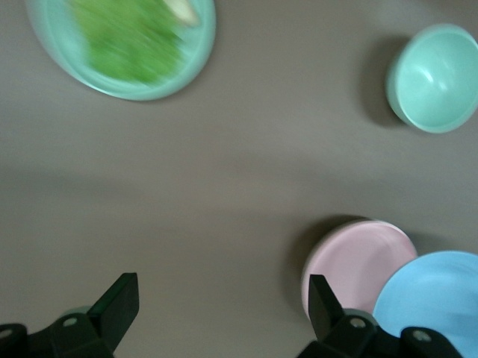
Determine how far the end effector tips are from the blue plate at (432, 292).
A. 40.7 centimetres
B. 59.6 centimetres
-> A. 40.7 centimetres
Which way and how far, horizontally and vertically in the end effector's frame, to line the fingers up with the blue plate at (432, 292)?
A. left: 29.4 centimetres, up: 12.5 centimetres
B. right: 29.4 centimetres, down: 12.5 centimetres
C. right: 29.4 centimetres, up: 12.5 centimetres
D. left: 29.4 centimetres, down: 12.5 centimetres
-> B. right: 29.4 centimetres, down: 12.5 centimetres
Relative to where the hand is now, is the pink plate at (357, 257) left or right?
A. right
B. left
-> A. right
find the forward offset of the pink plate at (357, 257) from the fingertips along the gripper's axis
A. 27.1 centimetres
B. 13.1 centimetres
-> A. 27.1 centimetres
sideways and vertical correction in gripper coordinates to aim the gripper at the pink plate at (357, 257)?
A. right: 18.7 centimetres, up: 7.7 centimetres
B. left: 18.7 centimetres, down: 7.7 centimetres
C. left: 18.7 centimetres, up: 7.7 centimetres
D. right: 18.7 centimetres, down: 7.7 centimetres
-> D. right: 18.7 centimetres, down: 7.7 centimetres
